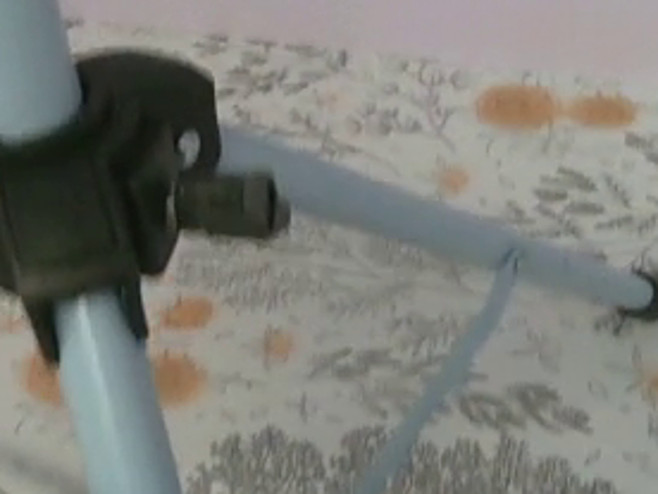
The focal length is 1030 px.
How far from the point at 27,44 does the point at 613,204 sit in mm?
394

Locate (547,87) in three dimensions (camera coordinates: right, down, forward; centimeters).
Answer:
(10.8, -8.3, 56.8)

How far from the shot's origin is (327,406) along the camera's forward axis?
419 millimetres

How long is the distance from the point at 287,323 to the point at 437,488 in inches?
3.88

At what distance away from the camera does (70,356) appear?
148 millimetres

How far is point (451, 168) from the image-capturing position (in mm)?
524

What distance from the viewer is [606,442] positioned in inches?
15.91

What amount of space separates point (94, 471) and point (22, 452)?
27.4cm

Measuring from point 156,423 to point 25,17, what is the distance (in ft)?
0.206

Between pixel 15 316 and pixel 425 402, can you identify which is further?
pixel 15 316

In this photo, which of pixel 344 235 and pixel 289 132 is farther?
pixel 289 132

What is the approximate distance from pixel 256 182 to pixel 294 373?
274mm

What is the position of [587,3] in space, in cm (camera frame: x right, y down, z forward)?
(12.3, -12.1, 54.3)

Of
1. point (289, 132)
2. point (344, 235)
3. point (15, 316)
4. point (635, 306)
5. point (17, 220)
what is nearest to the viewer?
point (17, 220)

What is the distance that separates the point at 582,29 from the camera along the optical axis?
1.815 feet

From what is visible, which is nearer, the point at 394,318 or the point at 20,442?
the point at 20,442

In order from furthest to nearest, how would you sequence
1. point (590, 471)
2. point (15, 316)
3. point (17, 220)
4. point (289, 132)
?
point (289, 132), point (15, 316), point (590, 471), point (17, 220)

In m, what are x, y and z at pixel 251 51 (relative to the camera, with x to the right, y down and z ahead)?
(-0.047, -0.117, 0.615)

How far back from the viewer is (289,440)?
1.333 feet

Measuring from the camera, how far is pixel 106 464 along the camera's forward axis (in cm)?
14.8

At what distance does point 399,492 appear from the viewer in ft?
1.278

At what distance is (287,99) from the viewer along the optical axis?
0.576 m

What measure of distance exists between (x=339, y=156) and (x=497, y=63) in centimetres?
11.0
